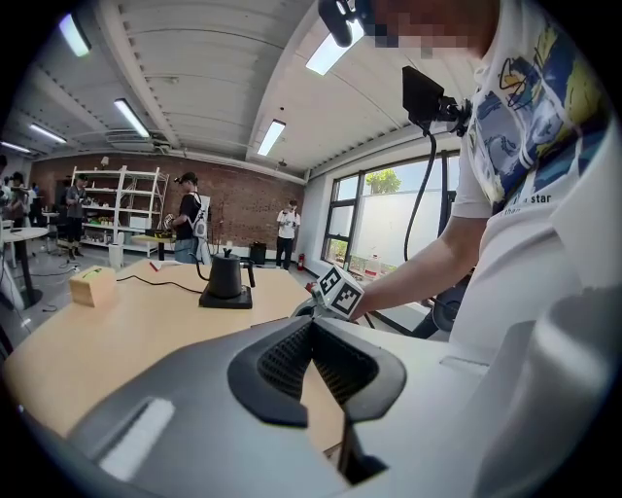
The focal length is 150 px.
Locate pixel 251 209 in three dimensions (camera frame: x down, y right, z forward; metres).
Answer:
(-1.016, -1.614, 3.785)

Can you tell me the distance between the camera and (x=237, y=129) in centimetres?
224.4

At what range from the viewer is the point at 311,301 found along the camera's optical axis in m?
0.337

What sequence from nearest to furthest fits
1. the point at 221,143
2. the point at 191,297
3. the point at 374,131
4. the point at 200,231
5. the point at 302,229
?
the point at 191,297 < the point at 200,231 < the point at 374,131 < the point at 221,143 < the point at 302,229

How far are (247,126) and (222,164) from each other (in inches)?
59.13

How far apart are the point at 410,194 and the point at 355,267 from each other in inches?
65.97

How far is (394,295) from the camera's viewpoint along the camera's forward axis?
11.93 inches

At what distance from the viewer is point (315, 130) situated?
7.214 feet

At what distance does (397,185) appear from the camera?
2228mm

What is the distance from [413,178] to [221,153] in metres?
4.374

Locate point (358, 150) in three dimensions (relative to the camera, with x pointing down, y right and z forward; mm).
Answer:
(-1851, 916, 2443)

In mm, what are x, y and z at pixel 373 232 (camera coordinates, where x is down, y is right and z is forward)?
(-258, 1184, 2608)

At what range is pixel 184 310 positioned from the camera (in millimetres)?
385

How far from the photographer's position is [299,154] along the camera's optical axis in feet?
10.267

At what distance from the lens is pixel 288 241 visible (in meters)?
3.334

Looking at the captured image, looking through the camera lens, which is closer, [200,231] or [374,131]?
[200,231]

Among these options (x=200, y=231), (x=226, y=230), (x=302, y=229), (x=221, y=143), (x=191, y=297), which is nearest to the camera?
(x=191, y=297)

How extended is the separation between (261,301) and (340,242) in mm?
2965

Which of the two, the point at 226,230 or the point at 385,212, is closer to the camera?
the point at 385,212

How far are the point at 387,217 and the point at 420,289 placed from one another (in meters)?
2.448

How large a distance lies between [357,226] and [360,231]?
139 mm

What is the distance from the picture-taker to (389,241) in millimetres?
2311

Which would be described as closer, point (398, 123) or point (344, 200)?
point (398, 123)
